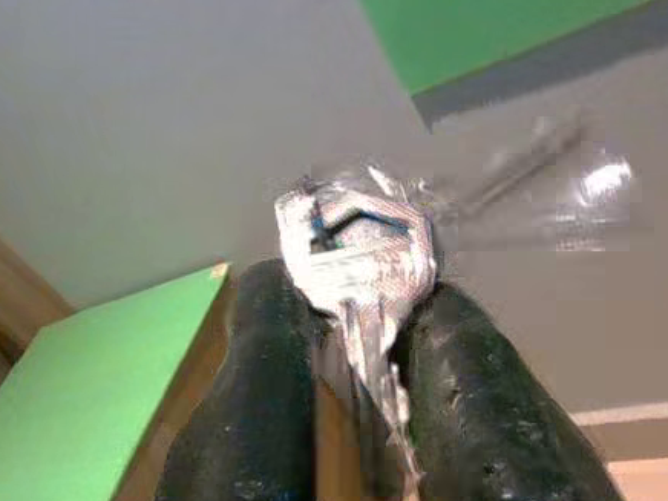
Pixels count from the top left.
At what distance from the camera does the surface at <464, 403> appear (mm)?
67 millimeters
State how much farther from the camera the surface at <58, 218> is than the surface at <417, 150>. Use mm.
217 millimeters
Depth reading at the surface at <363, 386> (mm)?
81 millimeters
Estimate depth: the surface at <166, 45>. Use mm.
589 millimeters
